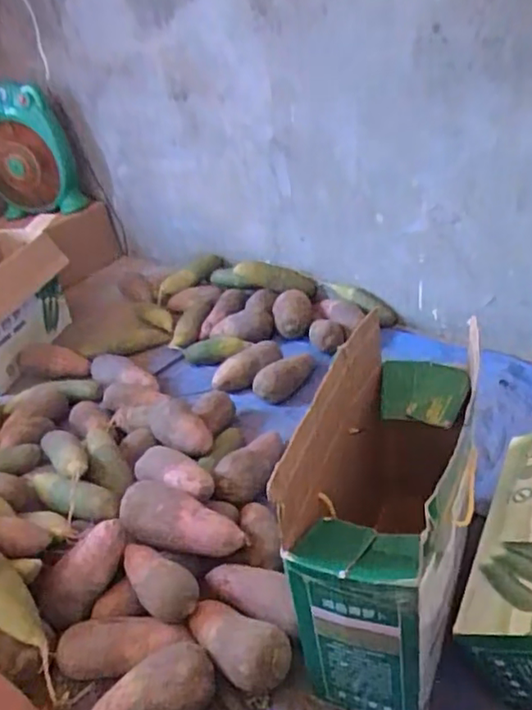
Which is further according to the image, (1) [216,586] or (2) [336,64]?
(2) [336,64]

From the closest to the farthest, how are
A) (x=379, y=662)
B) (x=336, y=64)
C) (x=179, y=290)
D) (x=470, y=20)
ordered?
(x=379, y=662) → (x=470, y=20) → (x=336, y=64) → (x=179, y=290)

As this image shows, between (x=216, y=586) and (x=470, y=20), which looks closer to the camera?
(x=216, y=586)

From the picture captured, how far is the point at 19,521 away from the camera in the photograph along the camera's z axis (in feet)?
2.663

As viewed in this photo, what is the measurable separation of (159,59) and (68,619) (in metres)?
1.060

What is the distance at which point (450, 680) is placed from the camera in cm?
68.6

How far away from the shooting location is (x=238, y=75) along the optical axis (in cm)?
123.1

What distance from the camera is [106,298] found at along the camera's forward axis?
1617 mm

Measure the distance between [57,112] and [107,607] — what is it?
3.829 ft

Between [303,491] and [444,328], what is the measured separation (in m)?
0.766

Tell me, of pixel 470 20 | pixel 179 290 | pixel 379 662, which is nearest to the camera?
pixel 379 662

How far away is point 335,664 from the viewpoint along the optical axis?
631mm

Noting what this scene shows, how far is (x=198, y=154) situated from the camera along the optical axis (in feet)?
4.761

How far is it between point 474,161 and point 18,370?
1015mm

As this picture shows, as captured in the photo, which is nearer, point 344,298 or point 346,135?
point 346,135

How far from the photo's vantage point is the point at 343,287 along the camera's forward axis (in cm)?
137.0

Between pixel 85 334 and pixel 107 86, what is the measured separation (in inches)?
24.16

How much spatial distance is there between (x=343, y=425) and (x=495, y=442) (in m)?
0.448

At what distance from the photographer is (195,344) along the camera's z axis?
1339 millimetres

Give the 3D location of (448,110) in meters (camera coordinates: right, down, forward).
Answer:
(0.318, -0.423, 1.050)

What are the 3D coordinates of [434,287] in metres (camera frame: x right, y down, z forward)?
(0.354, -0.141, 1.256)

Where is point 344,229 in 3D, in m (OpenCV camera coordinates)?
(0.173, -0.271, 1.325)

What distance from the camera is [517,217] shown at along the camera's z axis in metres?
1.089
